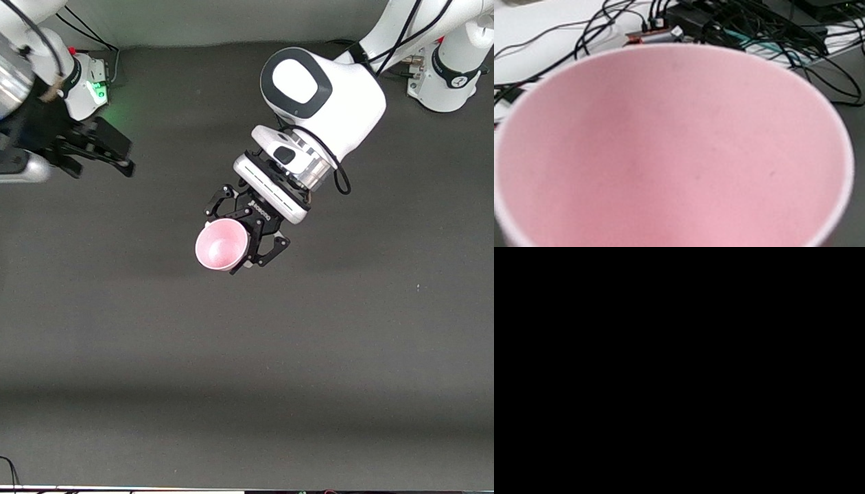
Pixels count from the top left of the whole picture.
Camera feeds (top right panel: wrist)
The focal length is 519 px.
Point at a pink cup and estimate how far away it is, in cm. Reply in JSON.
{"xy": [673, 219], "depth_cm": 15.4}
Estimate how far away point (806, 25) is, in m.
1.103
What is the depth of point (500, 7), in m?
0.988
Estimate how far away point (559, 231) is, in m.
0.126
